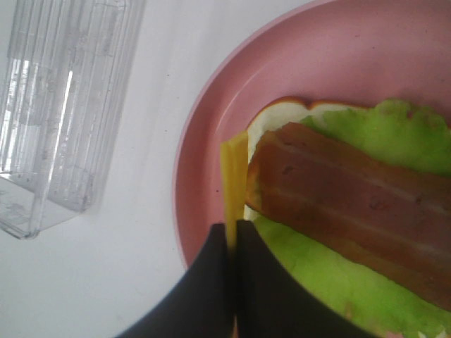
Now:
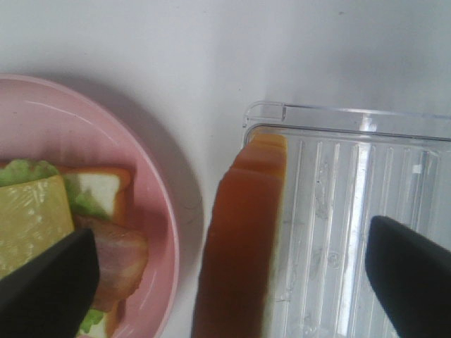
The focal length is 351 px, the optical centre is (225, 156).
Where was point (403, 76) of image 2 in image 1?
out of view
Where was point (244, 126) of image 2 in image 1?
out of view
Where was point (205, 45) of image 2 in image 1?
out of view
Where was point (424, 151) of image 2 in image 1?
out of view
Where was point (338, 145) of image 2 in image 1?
out of view
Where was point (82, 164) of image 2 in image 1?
[447, 124]
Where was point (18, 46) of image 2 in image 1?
out of view
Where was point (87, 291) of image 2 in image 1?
on the gripper
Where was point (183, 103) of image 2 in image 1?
out of view
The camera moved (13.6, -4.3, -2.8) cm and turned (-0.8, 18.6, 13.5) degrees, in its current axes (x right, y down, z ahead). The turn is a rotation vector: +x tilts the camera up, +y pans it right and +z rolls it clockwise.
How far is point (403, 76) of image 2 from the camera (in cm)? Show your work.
In image 1: out of view, so can't triangulate
Depth ≈ 22.3 cm
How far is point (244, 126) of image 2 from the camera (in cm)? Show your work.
In image 1: out of view, so can't triangulate
Depth ≈ 22.7 cm
